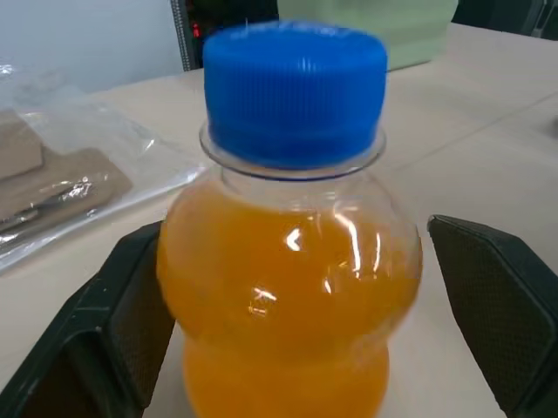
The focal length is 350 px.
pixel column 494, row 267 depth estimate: 6.9cm
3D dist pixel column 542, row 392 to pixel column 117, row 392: 7.6cm
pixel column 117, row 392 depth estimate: 6.2cm
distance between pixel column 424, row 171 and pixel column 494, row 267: 23.6cm
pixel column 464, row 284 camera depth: 8.1cm
